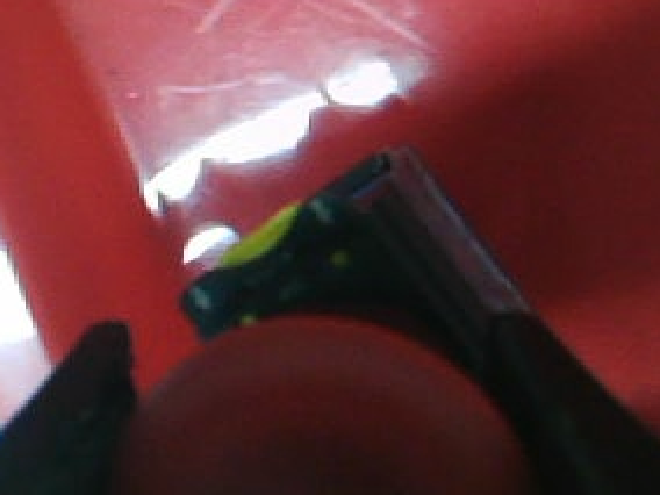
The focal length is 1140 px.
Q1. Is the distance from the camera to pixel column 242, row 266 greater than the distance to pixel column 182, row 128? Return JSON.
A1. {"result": false}

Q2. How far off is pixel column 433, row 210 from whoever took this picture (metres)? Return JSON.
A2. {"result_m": 0.125}

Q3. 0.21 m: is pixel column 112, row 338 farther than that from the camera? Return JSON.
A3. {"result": false}

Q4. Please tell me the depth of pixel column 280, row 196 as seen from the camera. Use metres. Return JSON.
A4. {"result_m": 0.186}

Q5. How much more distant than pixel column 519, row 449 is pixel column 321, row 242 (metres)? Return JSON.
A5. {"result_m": 0.022}

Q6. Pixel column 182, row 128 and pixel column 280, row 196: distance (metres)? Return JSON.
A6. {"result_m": 0.019}

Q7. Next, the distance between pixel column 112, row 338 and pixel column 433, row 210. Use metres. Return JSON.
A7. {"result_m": 0.037}

